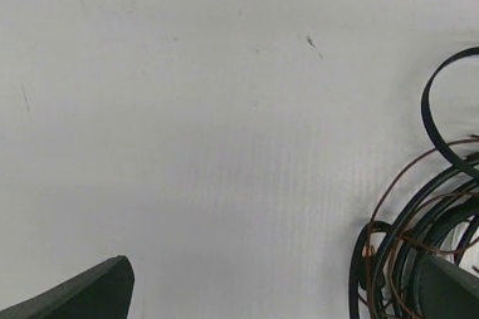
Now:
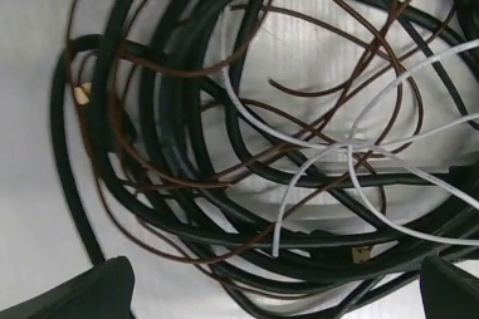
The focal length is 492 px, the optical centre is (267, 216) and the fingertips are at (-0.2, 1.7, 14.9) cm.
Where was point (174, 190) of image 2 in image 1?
out of view
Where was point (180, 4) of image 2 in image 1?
[434, 213]
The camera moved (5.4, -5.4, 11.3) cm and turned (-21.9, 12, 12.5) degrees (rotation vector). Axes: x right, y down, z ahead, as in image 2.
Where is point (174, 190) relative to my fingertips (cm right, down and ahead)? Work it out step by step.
Match in image 1: out of view, so can't triangulate
Estimated depth ~ 19.0 cm
Right of the camera = (x - centre x) * depth / focal length = (174 - 267) * 19.0 / 492 = -3.6 cm
Down from the camera = (y - centre y) * depth / focal length = (190 - 216) * 19.0 / 492 = -1.0 cm
Offset = (right, down, depth) - fingertips = (-3.6, -1.0, 19.0) - (-0.2, 1.7, 14.9) = (-3.4, -2.7, 4.1) cm
Between the fingers? no
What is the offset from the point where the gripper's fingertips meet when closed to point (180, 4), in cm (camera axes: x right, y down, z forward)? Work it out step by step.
Match in image 1: (434, 213)
Lens distortion: small
Without the rotation = (434, 213) rotated by (21.9, -12, -12.5) degrees = (309, -7)
Disparity in x = 309 - 180 = 129 px
Pixels from centre = 309 - 267 = 42 px
Depth = (focal length * move right - pixels from centre * move ahead) / disparity = (492 * 5.4 - 42 * 11.3) / 129 = (2656.8 - 474.6) / 129 = 2182.2 / 129 = 16.9 cm
Right of the camera = (x - centre x) * depth / focal length = (180 - 267) * 16.9 / 492 = -3.0 cm
Down from the camera = (y - centre y) * depth / focal length = (4 - 216) * 16.9 / 492 = -7.3 cm
Offset = (right, down, depth) - fingertips = (-3.0, -7.3, 16.9) - (-0.2, 1.7, 14.9) = (-2.8, -9.0, 2.0) cm
Between the fingers? no
